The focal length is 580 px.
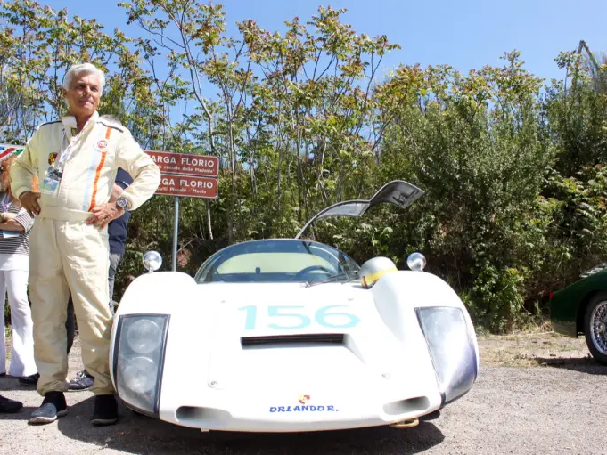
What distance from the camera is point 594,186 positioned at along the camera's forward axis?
1073 cm

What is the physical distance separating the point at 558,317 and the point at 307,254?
9.69 feet

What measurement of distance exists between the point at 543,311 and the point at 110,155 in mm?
8694

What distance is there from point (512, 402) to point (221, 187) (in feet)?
28.2

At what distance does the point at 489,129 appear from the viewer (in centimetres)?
1054

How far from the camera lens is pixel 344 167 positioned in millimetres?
10759

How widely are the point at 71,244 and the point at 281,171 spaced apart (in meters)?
8.02

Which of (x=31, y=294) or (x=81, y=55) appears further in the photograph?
(x=81, y=55)

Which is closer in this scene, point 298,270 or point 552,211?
point 298,270

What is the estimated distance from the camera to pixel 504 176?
965cm

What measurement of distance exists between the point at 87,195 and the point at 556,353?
540cm

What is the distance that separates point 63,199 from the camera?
3454mm

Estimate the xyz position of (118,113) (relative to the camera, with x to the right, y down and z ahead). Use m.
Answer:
(-3.64, -2.24, 11.40)

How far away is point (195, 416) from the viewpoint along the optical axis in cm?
275

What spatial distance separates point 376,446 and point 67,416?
1888mm

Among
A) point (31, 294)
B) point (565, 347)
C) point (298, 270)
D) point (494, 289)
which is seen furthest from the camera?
point (494, 289)

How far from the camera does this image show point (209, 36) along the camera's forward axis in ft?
33.1

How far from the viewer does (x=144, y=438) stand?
309 cm

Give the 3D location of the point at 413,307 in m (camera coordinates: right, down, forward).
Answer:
(0.62, 0.46, 3.32)

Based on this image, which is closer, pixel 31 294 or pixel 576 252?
pixel 31 294

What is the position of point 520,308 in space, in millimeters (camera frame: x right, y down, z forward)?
(3484, 1305, 9416)

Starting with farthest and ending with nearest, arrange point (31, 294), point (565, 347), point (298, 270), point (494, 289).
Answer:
1. point (494, 289)
2. point (565, 347)
3. point (298, 270)
4. point (31, 294)

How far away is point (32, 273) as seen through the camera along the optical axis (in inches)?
139
